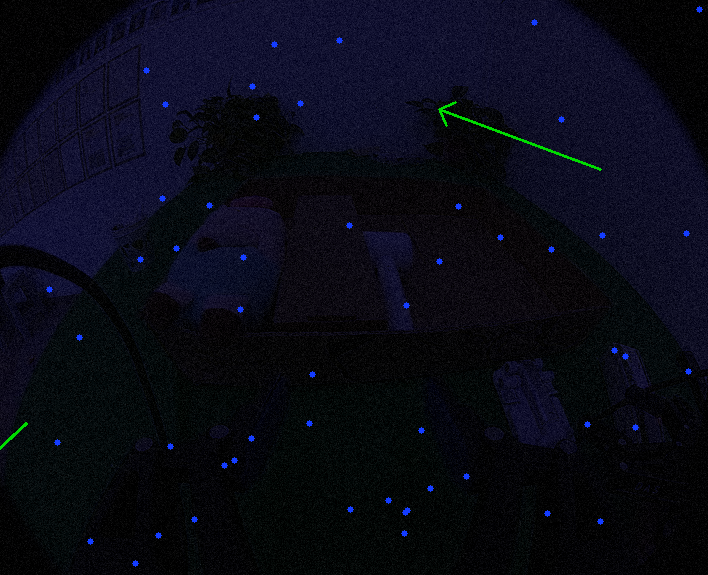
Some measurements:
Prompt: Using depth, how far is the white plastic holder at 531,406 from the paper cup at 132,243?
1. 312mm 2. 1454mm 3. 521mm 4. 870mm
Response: 3.

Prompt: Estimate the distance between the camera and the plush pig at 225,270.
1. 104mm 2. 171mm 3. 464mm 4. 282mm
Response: 2.

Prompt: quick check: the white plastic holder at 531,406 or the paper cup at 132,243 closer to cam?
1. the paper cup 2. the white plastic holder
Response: 2.

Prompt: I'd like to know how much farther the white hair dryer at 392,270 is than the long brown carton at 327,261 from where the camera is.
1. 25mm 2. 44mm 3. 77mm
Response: 2.

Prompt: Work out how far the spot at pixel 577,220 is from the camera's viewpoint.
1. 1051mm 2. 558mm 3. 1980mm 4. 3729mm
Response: 2.

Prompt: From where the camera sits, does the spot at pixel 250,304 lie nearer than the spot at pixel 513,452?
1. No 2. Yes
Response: 1.

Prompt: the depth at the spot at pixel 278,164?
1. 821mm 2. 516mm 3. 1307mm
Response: 1.

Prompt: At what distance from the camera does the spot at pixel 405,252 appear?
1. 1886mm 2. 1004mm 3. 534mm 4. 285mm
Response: 4.

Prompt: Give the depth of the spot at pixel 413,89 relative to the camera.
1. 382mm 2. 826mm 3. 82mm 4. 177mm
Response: 2.

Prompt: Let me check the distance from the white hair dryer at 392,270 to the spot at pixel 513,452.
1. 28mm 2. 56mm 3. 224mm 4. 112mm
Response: 3.

